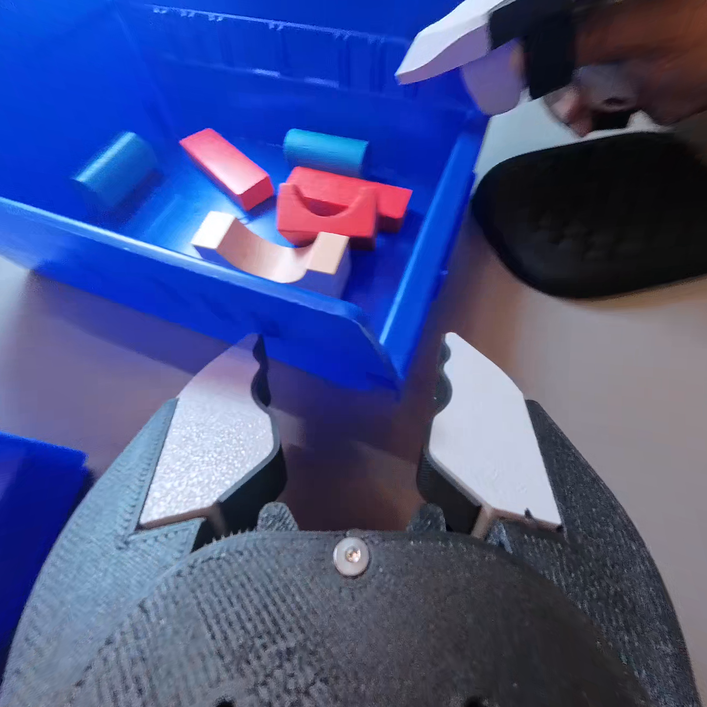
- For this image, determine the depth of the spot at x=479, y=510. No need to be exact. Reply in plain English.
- The camera is separated from the spot at x=479, y=510 by 0.06 meters.
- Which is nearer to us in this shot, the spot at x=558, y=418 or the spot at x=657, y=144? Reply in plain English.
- When the spot at x=558, y=418 and the spot at x=657, y=144 are compared by distance to the camera, the closer is the spot at x=558, y=418.
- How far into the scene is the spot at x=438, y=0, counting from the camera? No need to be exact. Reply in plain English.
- The distance between the lens and the spot at x=438, y=0 is 0.16 meters.
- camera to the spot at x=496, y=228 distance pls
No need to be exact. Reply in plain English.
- The z-distance from the camera to the spot at x=496, y=228 is 0.20 meters.
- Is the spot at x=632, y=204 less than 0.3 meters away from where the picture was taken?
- Yes.
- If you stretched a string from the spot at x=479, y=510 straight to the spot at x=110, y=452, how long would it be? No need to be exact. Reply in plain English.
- Measured in 3D, the distance from the spot at x=479, y=510 to the spot at x=110, y=452 is 0.19 meters.
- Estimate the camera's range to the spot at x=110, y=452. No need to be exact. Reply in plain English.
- The spot at x=110, y=452 lies at roughly 0.16 meters from the camera.
